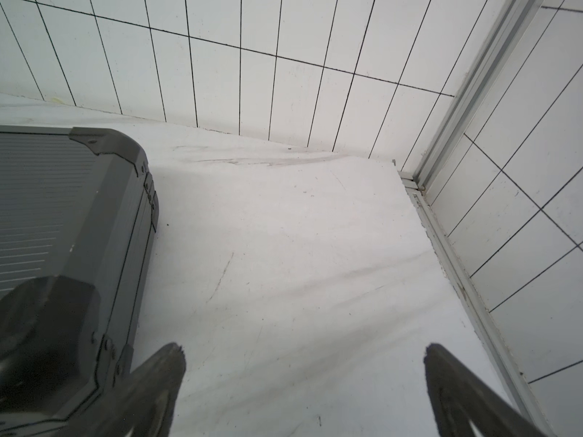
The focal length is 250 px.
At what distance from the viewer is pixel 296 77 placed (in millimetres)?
405

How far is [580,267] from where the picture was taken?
0.23 m

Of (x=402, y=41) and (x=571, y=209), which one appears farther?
(x=402, y=41)

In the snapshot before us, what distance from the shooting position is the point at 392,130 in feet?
1.46

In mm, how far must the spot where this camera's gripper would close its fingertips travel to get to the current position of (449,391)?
49

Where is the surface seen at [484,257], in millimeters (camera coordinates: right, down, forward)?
(283, 53, 340)

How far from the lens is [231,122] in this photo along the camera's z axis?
45.5 centimetres

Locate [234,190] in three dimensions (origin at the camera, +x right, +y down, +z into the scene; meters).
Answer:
(-0.084, -0.040, 0.377)

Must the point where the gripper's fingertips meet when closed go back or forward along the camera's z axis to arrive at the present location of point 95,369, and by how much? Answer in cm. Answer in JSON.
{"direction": "forward", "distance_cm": 4.9}

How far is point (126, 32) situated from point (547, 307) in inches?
25.67

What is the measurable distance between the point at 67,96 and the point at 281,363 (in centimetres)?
53.5

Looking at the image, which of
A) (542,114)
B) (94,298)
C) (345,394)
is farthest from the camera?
(542,114)

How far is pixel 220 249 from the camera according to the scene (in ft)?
0.95

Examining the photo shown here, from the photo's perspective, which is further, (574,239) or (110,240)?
(574,239)

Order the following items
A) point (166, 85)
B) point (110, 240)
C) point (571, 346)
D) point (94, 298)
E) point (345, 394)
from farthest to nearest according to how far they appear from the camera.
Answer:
1. point (166, 85)
2. point (571, 346)
3. point (345, 394)
4. point (110, 240)
5. point (94, 298)

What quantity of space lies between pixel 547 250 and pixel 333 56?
37.6cm

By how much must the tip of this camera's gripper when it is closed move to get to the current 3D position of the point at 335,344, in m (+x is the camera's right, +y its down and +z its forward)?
(0.035, 0.059, 0.132)

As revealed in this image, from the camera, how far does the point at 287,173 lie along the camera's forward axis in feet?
1.39

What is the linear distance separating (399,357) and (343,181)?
27.2 centimetres

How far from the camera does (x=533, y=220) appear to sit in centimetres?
28.2

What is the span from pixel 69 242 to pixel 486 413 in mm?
210

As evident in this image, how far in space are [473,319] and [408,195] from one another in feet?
0.79

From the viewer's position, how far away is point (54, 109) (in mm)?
441

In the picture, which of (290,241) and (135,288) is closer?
(135,288)

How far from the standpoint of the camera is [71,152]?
0.21 m

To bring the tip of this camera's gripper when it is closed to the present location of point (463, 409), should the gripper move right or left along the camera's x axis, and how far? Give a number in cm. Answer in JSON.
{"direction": "right", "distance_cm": 4.7}

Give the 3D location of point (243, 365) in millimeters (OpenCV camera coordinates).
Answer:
(-39, 113, 206)
